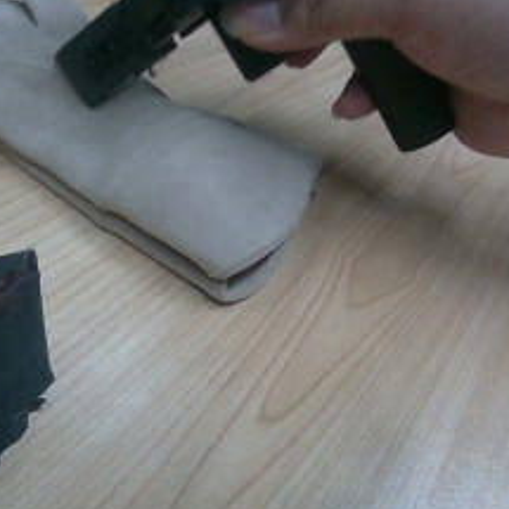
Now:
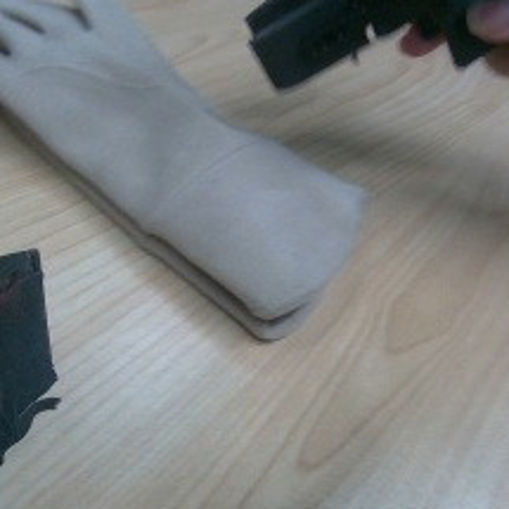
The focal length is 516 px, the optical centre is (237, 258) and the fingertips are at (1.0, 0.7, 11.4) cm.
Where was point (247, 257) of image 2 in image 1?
[201, 224]
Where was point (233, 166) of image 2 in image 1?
[180, 137]
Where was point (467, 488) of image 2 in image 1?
[430, 428]
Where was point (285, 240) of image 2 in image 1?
[236, 202]
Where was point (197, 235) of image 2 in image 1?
[148, 204]
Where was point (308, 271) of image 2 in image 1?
[261, 229]
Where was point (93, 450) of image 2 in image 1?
[54, 418]
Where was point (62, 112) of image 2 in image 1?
[13, 103]
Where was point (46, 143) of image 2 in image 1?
out of view
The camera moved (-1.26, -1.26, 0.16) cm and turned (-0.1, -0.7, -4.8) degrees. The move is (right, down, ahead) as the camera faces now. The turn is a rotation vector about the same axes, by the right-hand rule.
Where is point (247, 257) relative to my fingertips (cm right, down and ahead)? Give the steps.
Match in image 1: (201, 224)
Lens distortion: small
Without the rotation = (201, 224) rotated by (0.1, 0.7, 4.8) degrees = (210, 220)
Shift in x = 210 - 247 = -37 px
Pixels from centre = 210 - 237 = -27 px
Depth = (focal length · move right - pixels from centre · move ahead) / shift = (516 · (-1.26) - (-27) · 0.16) / (-37) = (-650.16 - (-4.32)) / (-37) = -645.84 / (-37) = 17.5 cm
Right of the camera = (x - centre x) · depth / focal length = (247 - 237) · 17.5 / 516 = 0.3 cm
Down from the camera = (y - centre y) · depth / focal length = (257 - 258) · 17.5 / 516 = 0.0 cm
Offset = (right, down, depth) - fingertips = (0.3, 0.0, 17.5) - (1.0, 0.7, 11.4) = (-0.7, -0.7, 6.1) cm
Would the fingertips close on that exact spot? no
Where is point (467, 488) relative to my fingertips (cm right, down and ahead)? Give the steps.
Match in image 1: (430, 428)
Lens distortion: small
Without the rotation = (430, 428) rotated by (0.1, 0.7, 4.8) degrees = (422, 444)
Shift in x = 422 - 467 = -45 px
Pixels from centre = 422 - 237 = 185 px
Depth = (focal length · move right - pixels from centre · move ahead) / shift = (516 · (-1.26) - 185 · 0.16) / (-45) = (-650.16 - 29.6) / (-45) = -679.76 / (-45) = 15.1 cm
Right of the camera = (x - centre x) · depth / focal length = (467 - 237) · 15.1 / 516 = 6.7 cm
Down from the camera = (y - centre y) · depth / focal length = (488 - 258) · 15.1 / 516 = 6.7 cm
Offset = (right, down, depth) - fingertips = (6.7, 6.7, 15.1) - (1.0, 0.7, 11.4) = (5.7, 6.0, 3.7) cm
Would the fingertips close on that exact spot? no
